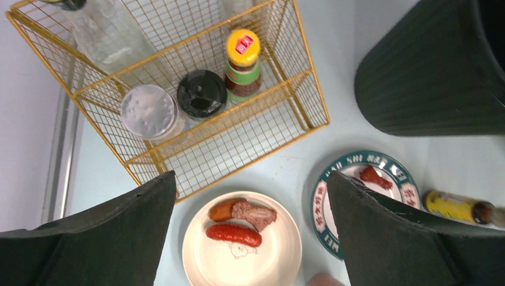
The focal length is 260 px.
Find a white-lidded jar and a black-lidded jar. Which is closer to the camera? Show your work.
White-lidded jar: pixel (155, 120), depth ~ 26.9 cm
Black-lidded jar: pixel (202, 95), depth ~ 31.2 cm
Compare the depths: 26.9 < 31.2
Closer: white-lidded jar
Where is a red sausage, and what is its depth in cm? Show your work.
Pixel: (228, 232)
Edge pixels: (207, 229), (261, 239)
Size in the image = sqrt((261 - 207)**2 + (239 - 229)**2) = 55 px
Physical size ~ 9.3 cm
Distance from the camera = focal length * physical size / size in the image = 260 * 9.3 / 55 = 44.0 cm
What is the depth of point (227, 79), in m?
0.316
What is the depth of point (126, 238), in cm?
9.1
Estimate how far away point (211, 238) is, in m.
0.426
